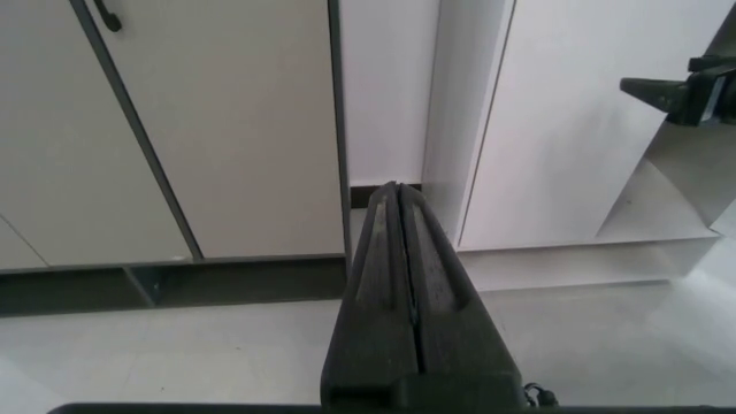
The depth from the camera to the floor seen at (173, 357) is 60.3cm.
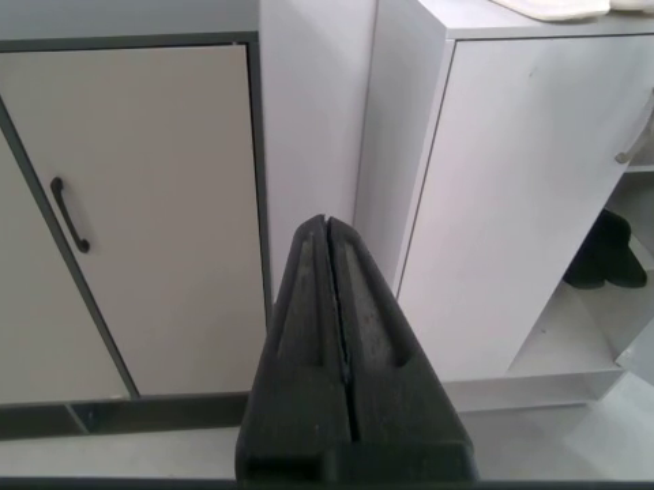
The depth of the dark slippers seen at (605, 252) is 73.1cm.
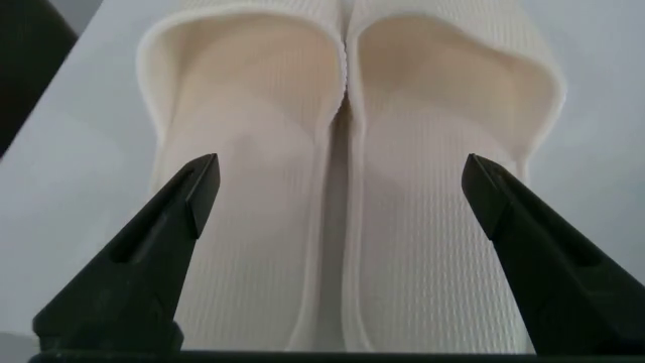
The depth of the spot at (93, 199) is 21.2cm.
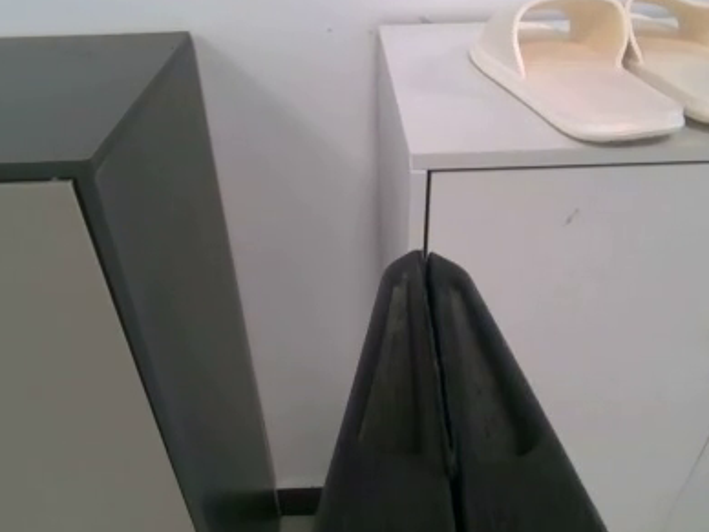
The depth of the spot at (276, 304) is 70.9cm.
